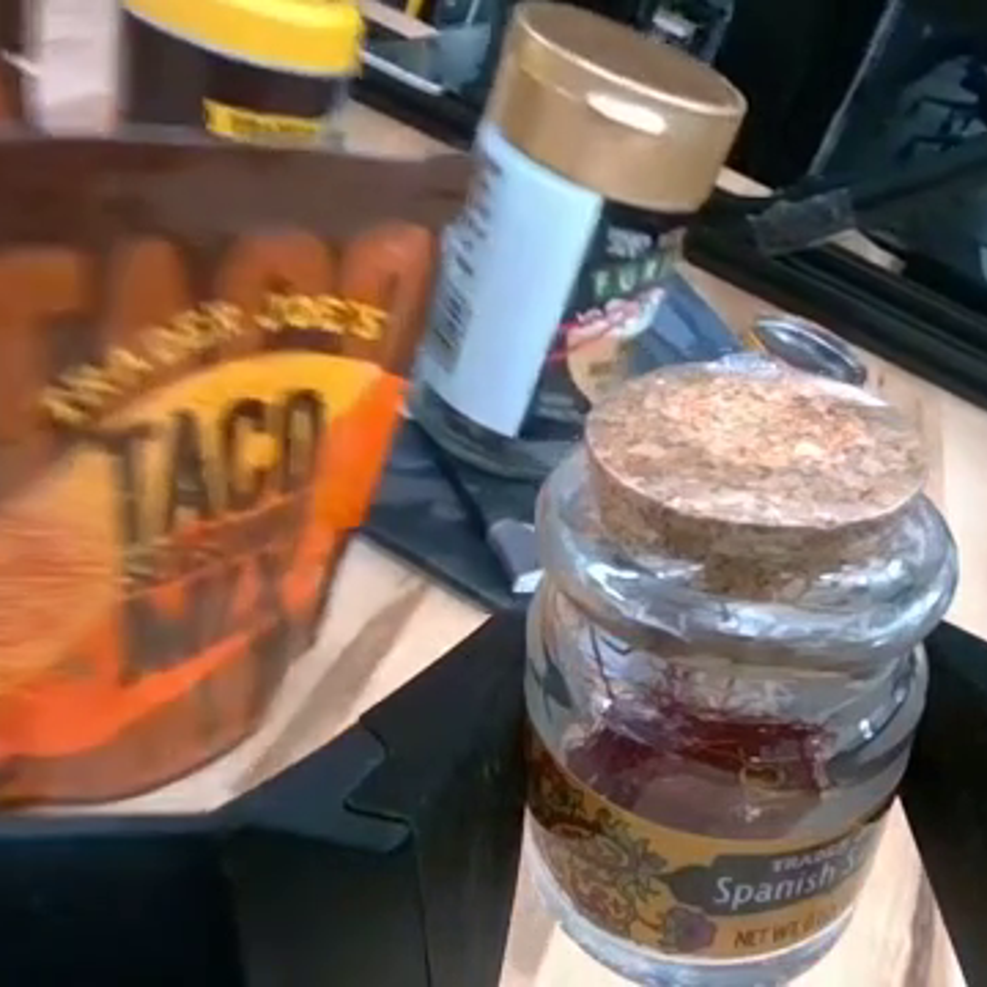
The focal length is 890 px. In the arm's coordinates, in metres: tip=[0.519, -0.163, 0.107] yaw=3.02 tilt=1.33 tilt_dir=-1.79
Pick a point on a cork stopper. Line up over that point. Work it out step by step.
Cork stopper: pixel (755, 464)
Going straight down, the gripper lands at: (689, 659)
Gap right in the image ≈ -0.010 m (as if seen from straight overhead; perspective puts the point's pixel right of the landing spot)
Gap up in the image ≈ -0.008 m (as if seen from straight overhead; perspective puts the point's pixel above the landing spot)
Image right, in the arm's axes = (cos(yaw), sin(yaw)) = (cos(3.02), sin(3.02)) = (-0.993, 0.121)
Image up, in the arm's axes = (-sin(yaw), cos(yaw)) = (-0.121, -0.993)
Move = gap right × image right + gap up × image up = -0.010 × (-0.993, 0.121) + (-0.008) × (-0.121, -0.993) = (0.011, 0.007) m
Target = tip + move = (0.519, -0.163) + (0.011, 0.007) = (0.530, -0.156) m
Length of the move = √(0.011² + 0.007²) = 0.013 m
Already lined up (within 0.02 m)? 0.013 < 0.02, so yes
